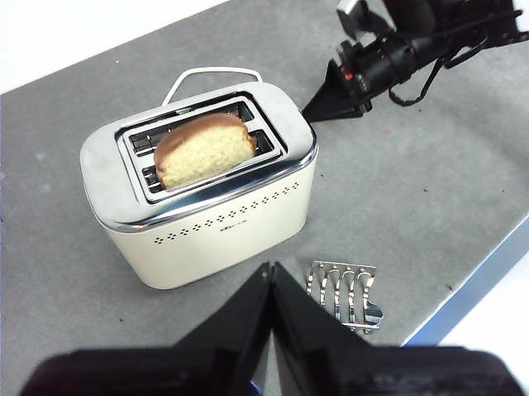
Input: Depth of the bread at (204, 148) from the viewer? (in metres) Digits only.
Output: 0.373
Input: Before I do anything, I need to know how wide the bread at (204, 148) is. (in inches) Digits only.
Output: 2.2
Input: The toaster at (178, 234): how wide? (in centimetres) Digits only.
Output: 24.2
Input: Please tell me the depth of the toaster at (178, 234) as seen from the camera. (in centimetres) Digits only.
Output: 37.9
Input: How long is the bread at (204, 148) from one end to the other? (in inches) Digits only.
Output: 3.9
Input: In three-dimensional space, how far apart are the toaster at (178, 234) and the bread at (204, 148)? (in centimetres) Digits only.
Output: 9.1
